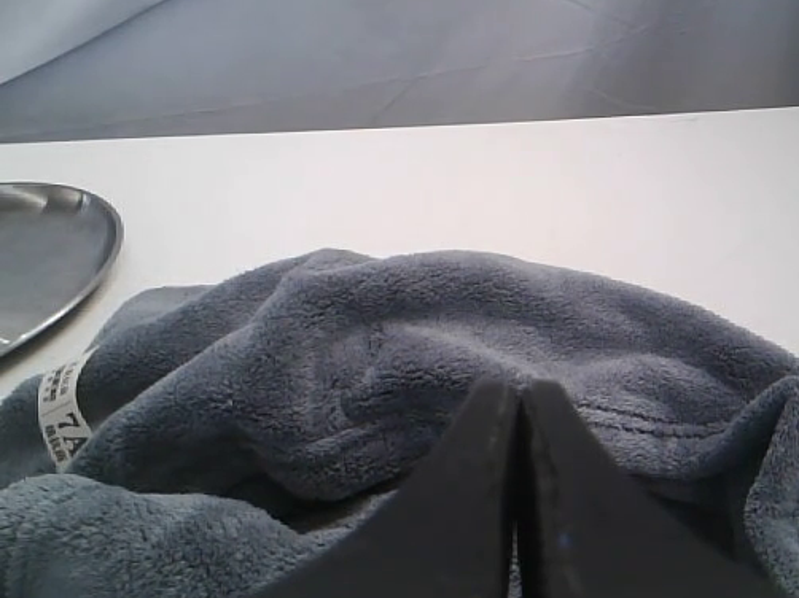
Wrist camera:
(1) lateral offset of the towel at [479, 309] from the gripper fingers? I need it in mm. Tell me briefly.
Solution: 9 mm left to line up with the towel at [479, 309].
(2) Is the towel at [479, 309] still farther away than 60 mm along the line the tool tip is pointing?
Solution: yes
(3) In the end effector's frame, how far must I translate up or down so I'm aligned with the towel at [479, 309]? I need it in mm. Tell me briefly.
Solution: The gripper should go 35 mm down.
